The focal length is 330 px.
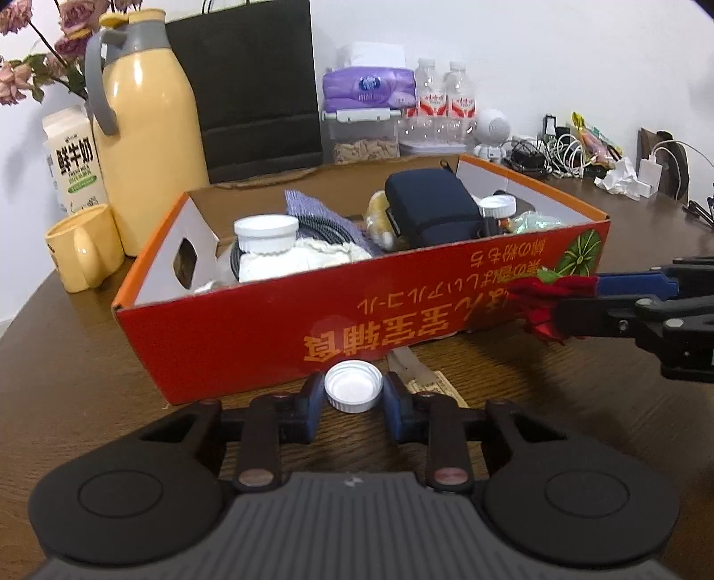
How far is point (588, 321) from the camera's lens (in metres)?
0.125

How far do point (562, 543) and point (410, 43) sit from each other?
70.3 centimetres

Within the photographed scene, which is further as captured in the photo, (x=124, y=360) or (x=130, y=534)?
(x=124, y=360)

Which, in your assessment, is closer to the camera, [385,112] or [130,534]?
[130,534]

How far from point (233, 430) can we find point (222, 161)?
1.527ft

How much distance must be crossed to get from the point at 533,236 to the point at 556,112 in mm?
748

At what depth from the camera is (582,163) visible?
1.989ft

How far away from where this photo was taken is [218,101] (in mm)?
402

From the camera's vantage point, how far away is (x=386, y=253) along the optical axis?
0.299 metres

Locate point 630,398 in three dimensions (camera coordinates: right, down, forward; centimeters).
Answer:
(17.1, 6.2, 14.7)

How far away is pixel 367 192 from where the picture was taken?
14.53 inches

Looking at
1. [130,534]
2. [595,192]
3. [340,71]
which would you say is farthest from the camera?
[595,192]

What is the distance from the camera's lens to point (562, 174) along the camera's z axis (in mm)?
608

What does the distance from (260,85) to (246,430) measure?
486 millimetres

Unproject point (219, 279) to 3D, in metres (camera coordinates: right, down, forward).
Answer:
(-0.093, -0.013, 0.216)

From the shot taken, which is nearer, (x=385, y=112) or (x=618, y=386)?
(x=618, y=386)

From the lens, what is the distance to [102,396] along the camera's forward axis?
0.172m

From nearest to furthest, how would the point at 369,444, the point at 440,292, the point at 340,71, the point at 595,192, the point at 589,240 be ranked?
the point at 369,444 → the point at 440,292 → the point at 589,240 → the point at 340,71 → the point at 595,192

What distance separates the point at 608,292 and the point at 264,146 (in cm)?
47.4

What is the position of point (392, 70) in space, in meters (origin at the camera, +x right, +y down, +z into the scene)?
(0.055, -0.335, 0.405)

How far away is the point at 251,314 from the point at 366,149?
40.6 cm

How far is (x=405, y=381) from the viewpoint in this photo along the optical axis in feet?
0.570

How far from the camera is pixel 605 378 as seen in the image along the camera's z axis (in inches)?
6.45
